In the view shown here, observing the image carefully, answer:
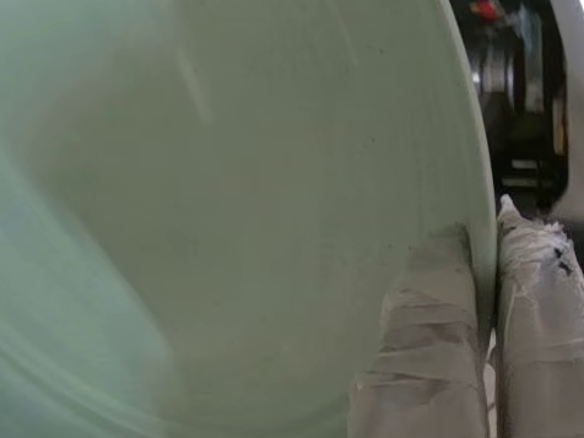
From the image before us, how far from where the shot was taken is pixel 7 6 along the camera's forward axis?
19.8 centimetres

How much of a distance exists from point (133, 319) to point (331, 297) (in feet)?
0.214

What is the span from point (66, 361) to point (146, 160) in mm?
63

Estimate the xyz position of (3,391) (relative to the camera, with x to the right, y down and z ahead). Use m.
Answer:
(-0.077, 0.048, 0.226)

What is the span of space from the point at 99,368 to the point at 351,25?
0.125 meters

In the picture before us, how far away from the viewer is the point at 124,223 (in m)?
0.216

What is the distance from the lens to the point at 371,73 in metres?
0.151

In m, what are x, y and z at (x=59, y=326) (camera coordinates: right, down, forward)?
(-0.062, 0.030, 0.226)

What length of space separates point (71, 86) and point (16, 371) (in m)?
0.080

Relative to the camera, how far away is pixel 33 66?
0.673ft

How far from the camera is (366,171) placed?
0.163m

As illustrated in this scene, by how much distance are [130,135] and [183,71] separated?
25 millimetres

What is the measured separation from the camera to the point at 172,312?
0.713 feet

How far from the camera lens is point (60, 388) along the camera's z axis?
0.226 m

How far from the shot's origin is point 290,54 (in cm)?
16.6

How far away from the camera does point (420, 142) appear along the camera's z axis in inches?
5.80

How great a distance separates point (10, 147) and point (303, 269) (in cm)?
8.4

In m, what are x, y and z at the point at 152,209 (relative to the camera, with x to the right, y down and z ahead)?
(-0.034, -0.002, 0.210)
